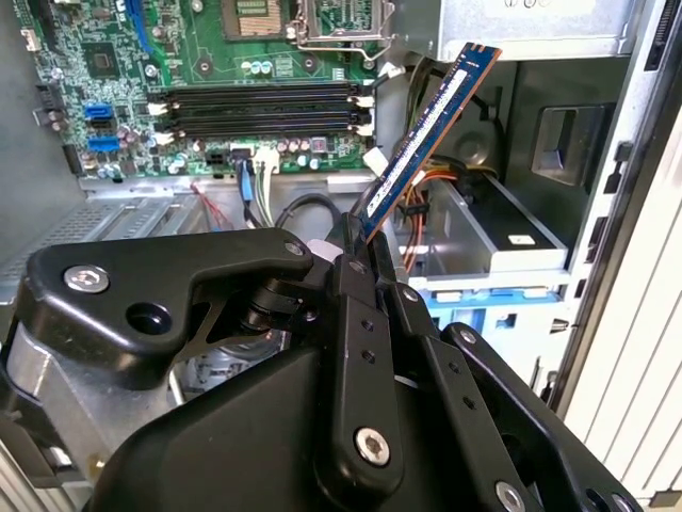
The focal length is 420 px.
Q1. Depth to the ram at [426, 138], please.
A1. 139 mm.

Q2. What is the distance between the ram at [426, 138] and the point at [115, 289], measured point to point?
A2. 105 mm.

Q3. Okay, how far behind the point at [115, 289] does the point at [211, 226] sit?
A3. 302 mm.

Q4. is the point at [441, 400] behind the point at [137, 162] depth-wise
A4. No.

